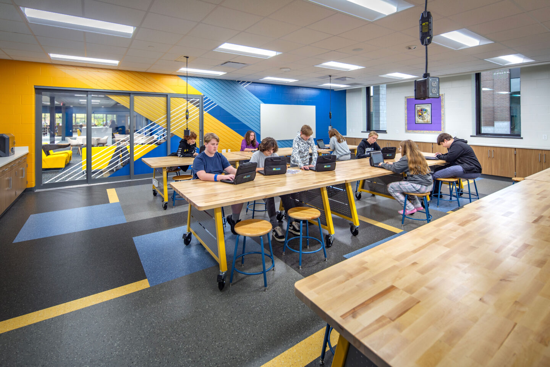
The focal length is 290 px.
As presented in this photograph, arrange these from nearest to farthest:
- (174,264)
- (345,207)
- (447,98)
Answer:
(174,264)
(345,207)
(447,98)

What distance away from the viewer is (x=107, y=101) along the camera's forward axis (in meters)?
7.18

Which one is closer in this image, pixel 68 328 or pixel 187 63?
pixel 68 328

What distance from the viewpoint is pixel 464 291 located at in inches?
42.8

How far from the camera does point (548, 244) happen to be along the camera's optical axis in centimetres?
147

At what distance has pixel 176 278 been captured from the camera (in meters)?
2.72

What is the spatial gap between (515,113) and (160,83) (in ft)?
30.0

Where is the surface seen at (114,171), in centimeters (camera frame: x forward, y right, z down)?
(750, -416, -31)

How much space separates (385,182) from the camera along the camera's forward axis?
4.94 meters

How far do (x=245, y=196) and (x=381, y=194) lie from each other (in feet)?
10.6

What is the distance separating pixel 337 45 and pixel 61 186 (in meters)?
6.82

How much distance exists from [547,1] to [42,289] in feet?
19.9

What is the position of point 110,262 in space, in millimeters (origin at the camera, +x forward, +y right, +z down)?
(3049, -1735, 830)

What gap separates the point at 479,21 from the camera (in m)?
3.95

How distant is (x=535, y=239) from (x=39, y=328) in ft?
10.4

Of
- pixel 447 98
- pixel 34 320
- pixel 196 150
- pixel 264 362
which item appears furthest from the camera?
pixel 447 98

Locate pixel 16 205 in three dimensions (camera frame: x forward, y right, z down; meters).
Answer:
(5.20, -4.65, 0.39)

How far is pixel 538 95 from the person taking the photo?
268 inches

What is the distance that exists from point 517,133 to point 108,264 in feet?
30.1

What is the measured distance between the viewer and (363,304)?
1019 millimetres

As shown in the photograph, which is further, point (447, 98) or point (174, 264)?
point (447, 98)

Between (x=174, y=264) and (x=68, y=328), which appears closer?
(x=68, y=328)

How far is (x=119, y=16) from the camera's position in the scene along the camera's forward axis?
145 inches
